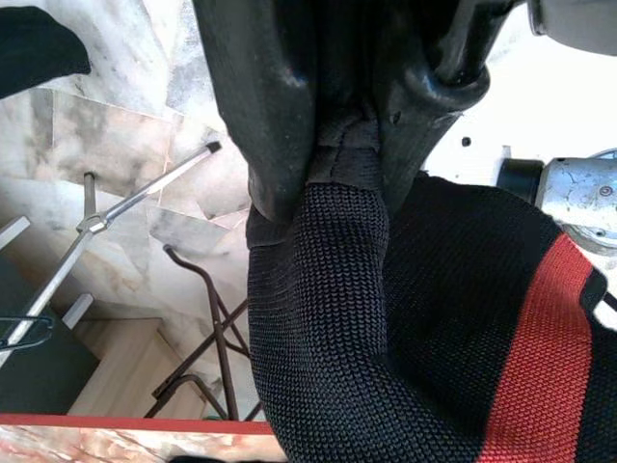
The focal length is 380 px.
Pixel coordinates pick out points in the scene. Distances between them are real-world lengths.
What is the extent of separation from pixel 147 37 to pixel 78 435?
829 millimetres

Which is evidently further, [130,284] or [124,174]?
[130,284]

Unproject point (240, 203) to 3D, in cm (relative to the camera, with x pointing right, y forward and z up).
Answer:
(-19.6, 111.5, 10.5)

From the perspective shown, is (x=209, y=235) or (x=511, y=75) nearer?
(x=511, y=75)

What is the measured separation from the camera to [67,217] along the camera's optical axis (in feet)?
4.13

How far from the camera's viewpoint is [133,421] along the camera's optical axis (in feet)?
2.01

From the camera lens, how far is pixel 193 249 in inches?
49.46

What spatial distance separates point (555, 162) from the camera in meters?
0.26

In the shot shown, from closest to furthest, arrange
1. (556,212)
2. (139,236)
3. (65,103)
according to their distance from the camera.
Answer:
1. (556,212)
2. (65,103)
3. (139,236)

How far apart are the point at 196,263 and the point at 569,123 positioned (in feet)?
3.68

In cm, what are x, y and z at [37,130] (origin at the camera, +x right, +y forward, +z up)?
(-76.4, 107.4, 30.6)

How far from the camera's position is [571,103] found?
0.85 m

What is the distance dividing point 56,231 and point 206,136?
0.72 m

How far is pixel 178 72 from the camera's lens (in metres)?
0.92

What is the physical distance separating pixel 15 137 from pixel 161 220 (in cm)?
46.0

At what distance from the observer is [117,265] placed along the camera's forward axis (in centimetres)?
137.0

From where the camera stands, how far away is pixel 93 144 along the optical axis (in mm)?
1071

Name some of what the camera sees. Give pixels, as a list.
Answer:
- black garment (386, 319)
